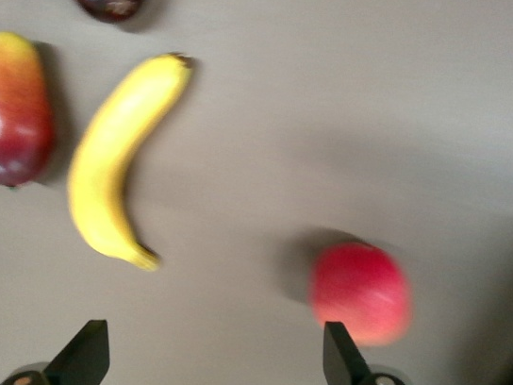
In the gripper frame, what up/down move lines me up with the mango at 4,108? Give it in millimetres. up: 123 millimetres
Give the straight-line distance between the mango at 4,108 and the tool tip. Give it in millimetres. 240 millimetres
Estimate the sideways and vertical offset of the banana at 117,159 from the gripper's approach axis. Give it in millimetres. left: 88 millimetres and up: 85 millimetres
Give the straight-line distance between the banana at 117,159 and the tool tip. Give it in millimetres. 184 millimetres
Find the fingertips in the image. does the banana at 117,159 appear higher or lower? higher
